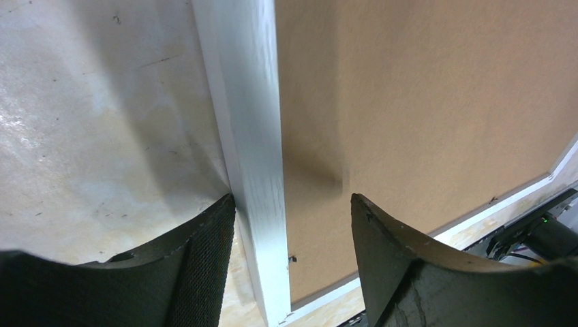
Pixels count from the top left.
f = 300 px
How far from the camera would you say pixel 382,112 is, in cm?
It's roughly 14.8 cm from the lens.

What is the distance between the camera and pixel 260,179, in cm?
About 12.5 cm from the camera.

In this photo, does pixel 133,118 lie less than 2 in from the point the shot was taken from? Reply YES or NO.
NO.

